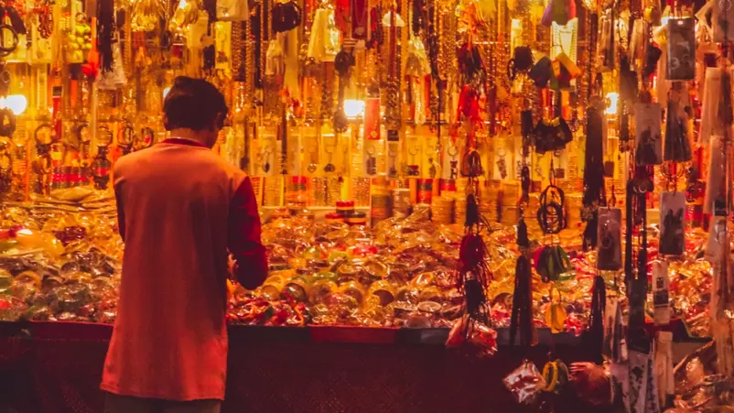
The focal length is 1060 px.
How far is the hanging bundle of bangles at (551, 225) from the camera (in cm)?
348.2
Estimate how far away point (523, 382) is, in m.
3.273
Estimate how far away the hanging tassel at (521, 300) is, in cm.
344.1
